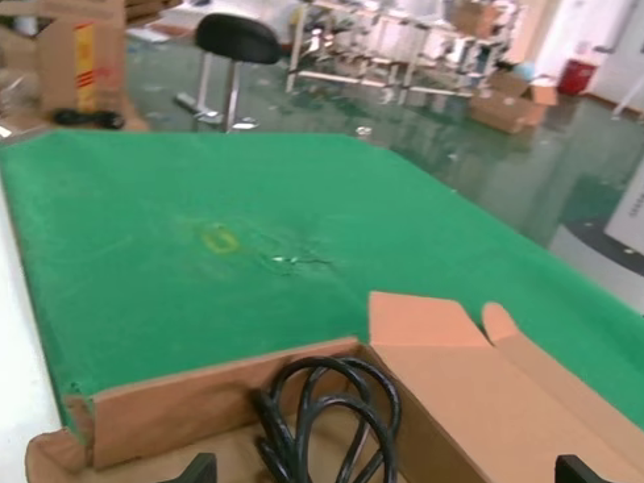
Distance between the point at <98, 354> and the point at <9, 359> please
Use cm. Looks like 5.5 centimetres.
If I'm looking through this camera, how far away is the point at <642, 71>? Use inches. 236.7 inches from the camera.
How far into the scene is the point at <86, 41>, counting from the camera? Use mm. It's roughly 1464 millimetres from the lens.
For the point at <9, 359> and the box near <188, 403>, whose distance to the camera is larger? The point at <9, 359> is farther.
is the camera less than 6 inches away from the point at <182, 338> No
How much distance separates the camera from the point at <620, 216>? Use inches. Its depth is about 84.6 inches.
